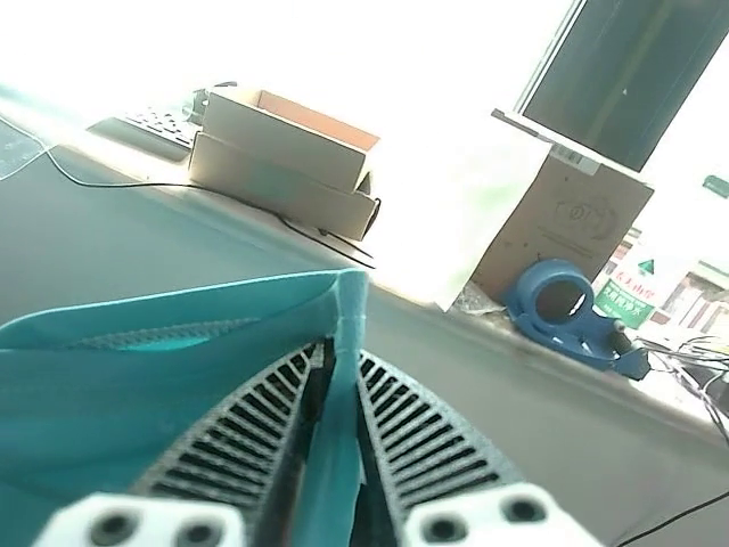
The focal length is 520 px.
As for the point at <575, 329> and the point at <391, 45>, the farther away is the point at <391, 45>.
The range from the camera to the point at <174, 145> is 609mm.
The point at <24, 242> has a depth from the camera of 555mm.
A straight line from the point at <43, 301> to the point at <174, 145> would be 227mm long.
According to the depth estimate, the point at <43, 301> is 575mm from the camera.
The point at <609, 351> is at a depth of 615mm.
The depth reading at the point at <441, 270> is 589mm.
